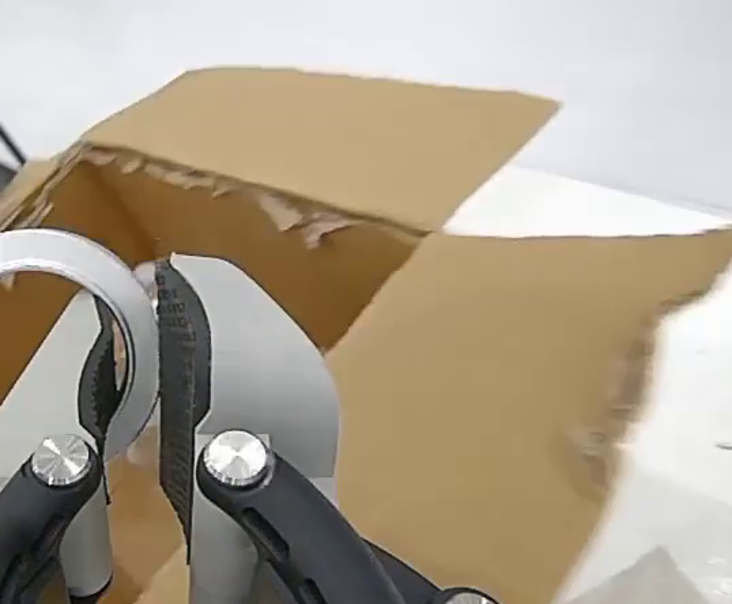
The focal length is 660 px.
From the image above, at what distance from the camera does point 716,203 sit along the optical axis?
1365mm

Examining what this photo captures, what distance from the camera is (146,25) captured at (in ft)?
8.78

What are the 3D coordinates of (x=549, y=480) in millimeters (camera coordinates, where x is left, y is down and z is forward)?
(-51, 53, 207)

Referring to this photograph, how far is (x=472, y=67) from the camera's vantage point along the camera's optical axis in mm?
1835

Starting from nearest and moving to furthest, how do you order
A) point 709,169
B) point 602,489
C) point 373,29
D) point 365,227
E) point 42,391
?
point 42,391, point 602,489, point 365,227, point 709,169, point 373,29

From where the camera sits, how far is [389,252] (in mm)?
325

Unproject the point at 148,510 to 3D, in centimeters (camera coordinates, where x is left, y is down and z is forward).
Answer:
(15.1, 14.6, 43.2)

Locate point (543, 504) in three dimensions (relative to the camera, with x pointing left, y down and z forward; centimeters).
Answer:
(-4.8, 5.8, 20.4)

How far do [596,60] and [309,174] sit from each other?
156.9cm

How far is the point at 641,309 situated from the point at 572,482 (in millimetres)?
59

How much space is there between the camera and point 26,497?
7.4 cm

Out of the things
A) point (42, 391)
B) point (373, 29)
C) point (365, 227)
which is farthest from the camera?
point (373, 29)

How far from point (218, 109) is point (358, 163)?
13.1 cm

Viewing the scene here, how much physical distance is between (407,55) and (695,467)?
1776 millimetres

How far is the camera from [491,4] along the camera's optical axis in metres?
2.00

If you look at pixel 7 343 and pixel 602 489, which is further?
pixel 7 343

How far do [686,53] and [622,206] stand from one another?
1.36 m

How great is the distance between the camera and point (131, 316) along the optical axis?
113 mm

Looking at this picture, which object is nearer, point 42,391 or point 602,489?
point 42,391

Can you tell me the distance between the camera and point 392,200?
0.32 meters

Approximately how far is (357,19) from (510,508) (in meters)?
2.20

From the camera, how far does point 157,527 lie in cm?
42.3

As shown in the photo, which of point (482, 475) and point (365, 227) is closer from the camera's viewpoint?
point (482, 475)
